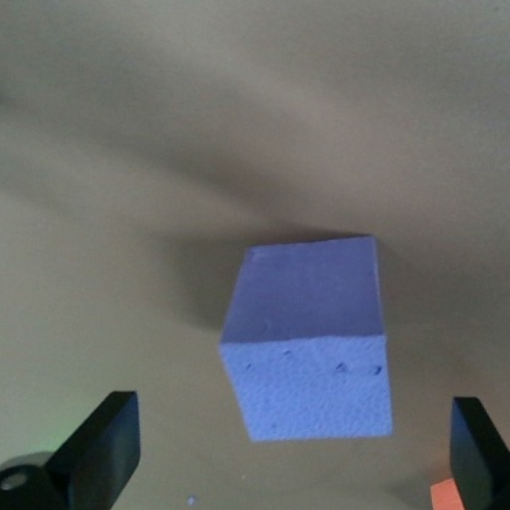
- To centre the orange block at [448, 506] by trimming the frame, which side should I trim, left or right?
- Left.
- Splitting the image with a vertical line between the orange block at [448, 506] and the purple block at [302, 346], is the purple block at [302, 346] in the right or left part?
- Left.
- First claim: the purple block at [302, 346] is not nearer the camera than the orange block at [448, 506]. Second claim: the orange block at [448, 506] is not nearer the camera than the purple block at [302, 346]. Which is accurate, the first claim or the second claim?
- The second claim.
